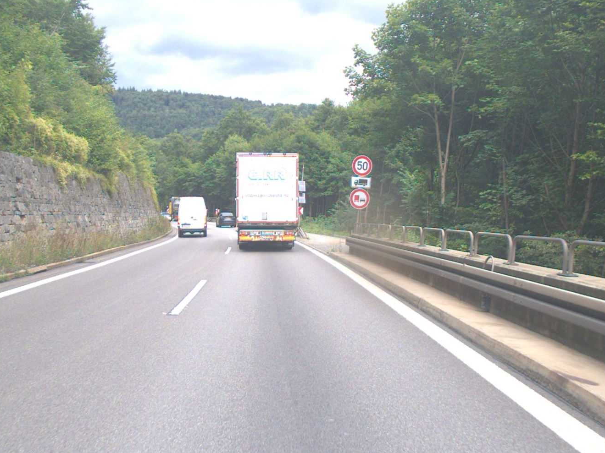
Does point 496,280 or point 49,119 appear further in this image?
point 49,119

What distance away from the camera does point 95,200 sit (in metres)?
33.3

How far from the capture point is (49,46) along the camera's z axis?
122 ft

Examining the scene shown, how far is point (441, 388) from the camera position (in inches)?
263

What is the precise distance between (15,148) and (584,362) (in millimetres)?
19958

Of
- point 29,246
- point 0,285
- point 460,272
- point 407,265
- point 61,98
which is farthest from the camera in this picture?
point 61,98

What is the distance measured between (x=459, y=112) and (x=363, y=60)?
16.8 feet

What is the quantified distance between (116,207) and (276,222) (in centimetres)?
1215

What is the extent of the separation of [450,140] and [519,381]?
26.1 m

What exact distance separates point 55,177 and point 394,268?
1411cm

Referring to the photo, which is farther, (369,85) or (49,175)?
(369,85)

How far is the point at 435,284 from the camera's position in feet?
47.7

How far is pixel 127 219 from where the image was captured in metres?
41.3

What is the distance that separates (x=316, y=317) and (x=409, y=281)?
4729 mm

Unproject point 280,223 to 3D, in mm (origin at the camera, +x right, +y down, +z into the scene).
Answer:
(-857, -105, 29683)

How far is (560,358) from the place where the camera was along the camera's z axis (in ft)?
24.0

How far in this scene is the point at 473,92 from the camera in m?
33.2

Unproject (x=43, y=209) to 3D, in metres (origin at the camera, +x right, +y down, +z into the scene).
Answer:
(-8.53, -0.54, 24.33)

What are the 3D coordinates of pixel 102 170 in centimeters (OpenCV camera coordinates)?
(-994, -264, 3657)

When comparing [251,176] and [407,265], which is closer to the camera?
[407,265]

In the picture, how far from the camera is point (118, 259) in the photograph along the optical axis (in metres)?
25.4

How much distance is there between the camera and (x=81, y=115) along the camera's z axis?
3723 centimetres

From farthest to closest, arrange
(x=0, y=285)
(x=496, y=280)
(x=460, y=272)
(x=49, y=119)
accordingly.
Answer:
1. (x=49, y=119)
2. (x=0, y=285)
3. (x=460, y=272)
4. (x=496, y=280)
